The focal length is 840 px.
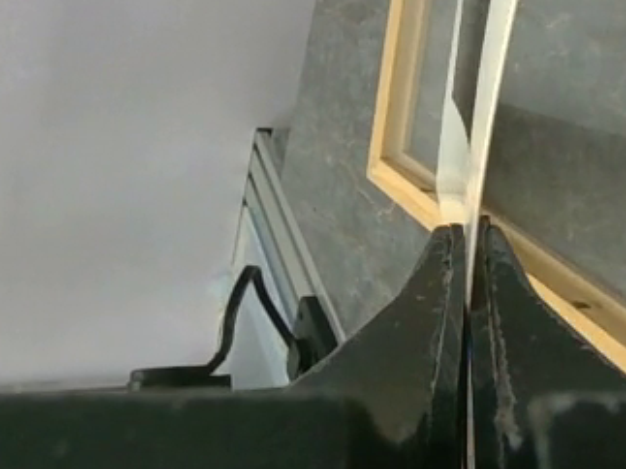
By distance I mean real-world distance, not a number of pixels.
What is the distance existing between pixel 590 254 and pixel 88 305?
614 mm

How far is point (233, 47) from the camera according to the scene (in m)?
0.713

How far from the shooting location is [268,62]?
730mm

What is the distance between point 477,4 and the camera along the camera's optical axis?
0.377 meters

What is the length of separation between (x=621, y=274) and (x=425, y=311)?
0.665 feet

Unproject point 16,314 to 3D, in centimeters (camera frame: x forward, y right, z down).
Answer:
(81.6, -25.5, 6.8)

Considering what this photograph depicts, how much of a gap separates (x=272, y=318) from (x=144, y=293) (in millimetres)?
239

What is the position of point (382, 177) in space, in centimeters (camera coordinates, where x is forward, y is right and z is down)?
(45.2, 3.9, -3.1)

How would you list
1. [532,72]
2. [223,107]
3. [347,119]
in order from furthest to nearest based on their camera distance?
[223,107], [347,119], [532,72]

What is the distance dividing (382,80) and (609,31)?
0.598 feet

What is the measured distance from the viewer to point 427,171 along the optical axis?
0.425m

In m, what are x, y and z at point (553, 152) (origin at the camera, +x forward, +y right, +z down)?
(0.320, 0.095, -0.032)

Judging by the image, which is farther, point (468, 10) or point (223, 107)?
point (223, 107)

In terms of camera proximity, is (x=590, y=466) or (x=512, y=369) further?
(x=512, y=369)

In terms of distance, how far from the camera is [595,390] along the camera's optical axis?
0.074 m

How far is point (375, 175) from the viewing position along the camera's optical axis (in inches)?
18.07

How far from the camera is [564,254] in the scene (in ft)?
1.026

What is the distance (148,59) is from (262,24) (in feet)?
0.312

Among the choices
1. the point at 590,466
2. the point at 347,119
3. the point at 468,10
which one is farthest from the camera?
the point at 347,119

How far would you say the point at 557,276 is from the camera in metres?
0.313

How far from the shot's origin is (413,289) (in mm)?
109

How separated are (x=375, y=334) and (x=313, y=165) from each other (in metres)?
0.522

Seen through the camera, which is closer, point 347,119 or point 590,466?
point 590,466
